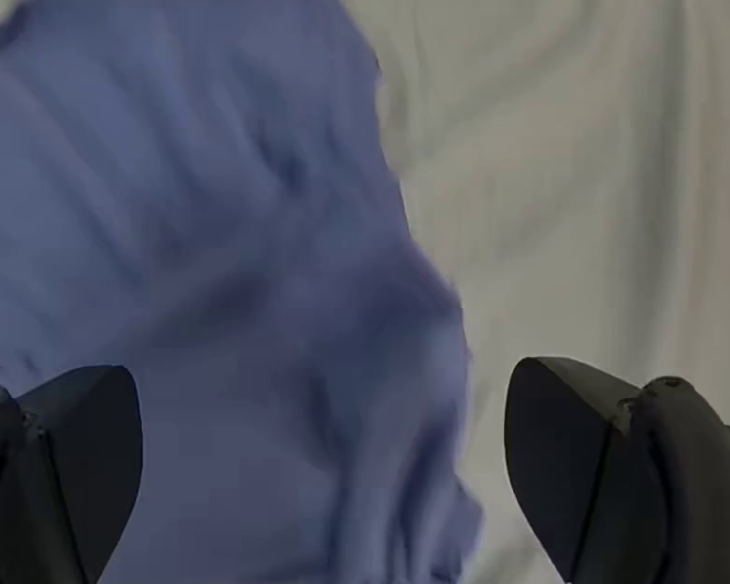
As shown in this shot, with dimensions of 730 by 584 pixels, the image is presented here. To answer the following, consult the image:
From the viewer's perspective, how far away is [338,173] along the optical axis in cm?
32.5

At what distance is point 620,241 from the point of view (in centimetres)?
30.5

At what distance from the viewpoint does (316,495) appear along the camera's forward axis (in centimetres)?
26.0

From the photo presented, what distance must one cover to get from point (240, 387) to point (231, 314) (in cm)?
4.2

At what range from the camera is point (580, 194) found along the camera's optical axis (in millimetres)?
319

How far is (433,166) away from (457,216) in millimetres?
38

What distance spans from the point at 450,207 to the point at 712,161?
0.193 metres

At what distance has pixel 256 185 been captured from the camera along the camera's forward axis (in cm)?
32.3

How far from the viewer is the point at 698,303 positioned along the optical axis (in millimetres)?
286

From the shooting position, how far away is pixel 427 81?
1.175 feet

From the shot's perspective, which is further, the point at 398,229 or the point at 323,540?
the point at 398,229

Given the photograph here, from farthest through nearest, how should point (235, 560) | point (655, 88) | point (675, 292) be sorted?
point (655, 88), point (675, 292), point (235, 560)

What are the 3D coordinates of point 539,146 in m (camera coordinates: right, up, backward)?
(0.116, 0.091, -0.333)

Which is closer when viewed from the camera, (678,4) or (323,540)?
(323,540)

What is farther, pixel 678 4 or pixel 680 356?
pixel 678 4

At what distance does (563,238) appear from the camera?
0.309 m

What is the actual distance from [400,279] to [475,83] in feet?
0.528

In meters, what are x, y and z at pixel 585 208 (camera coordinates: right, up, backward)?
(0.137, 0.045, -0.315)

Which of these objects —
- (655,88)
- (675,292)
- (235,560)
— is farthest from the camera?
(655,88)

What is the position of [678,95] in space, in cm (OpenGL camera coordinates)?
(23.9, 13.0, -34.2)

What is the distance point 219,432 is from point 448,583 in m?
0.137

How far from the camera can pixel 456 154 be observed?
1.099 feet

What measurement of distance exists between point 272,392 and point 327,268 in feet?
0.248
